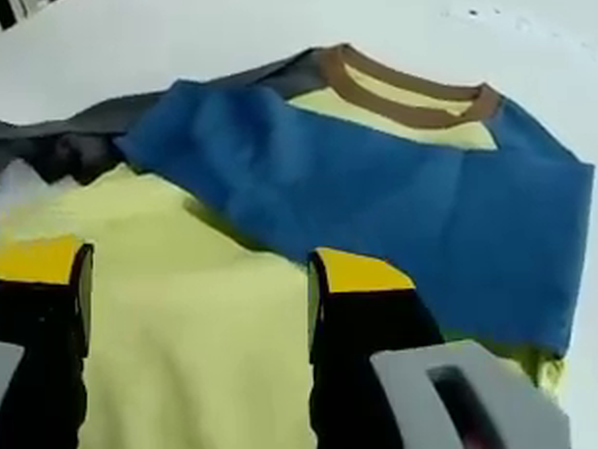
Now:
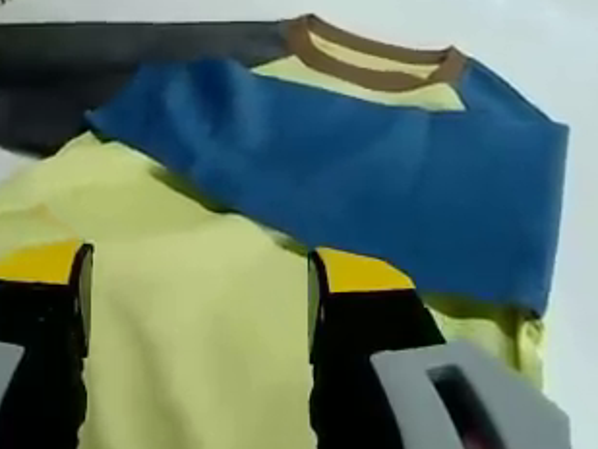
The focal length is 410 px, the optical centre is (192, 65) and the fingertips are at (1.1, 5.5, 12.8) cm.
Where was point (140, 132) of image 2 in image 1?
[174, 163]
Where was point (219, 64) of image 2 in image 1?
[256, 95]
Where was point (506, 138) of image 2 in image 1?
[535, 177]
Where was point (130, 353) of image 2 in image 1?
[160, 384]
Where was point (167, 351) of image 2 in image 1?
[196, 383]
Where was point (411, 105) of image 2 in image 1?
[444, 143]
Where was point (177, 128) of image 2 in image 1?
[212, 161]
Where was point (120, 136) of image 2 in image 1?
[155, 167]
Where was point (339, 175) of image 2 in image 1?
[373, 213]
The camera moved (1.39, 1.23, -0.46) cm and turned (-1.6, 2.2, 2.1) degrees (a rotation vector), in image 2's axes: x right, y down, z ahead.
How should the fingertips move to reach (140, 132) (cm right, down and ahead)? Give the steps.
Same point in image 1: (174, 163)
Lens distortion: small
With the camera's turn undone = (174, 163) rotated by (1.6, -2.2, -2.1) degrees = (162, 152)
Disparity in x = 162 - 140 = 22 px
Pixels from centre = 162 - 192 = -30 px
Depth = (focal length * move right - pixels from centre * move ahead) / disparity = (410 * 1.39 - (-30) * (-0.46)) / 22 = (569.9 - 13.8) / 22 = 556.1 / 22 = 25.3 cm
Right of the camera = (x - centre x) * depth / focal length = (140 - 192) * 25.3 / 410 = -3.2 cm
Down from the camera = (y - centre y) * depth / focal length = (132 - 65) * 25.3 / 410 = 4.1 cm
Offset = (right, down, depth) - fingertips = (-3.2, 4.1, 25.3) - (1.1, 5.5, 12.8) = (-4.3, -1.4, 12.5) cm
If I closed now, would that point be between the fingertips? no
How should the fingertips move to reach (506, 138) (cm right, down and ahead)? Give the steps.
Same point in image 1: (535, 177)
Lens distortion: too large to triangulate
Depth ~ 20.3 cm
Right of the camera ~ 20.2 cm
Down from the camera ~ 4.7 cm
Offset = (right, down, depth) - fingertips = (20.2, 4.7, 20.3) - (1.1, 5.5, 12.8) = (19.1, -0.8, 7.5) cm
If I closed now, would that point be between the fingertips? no
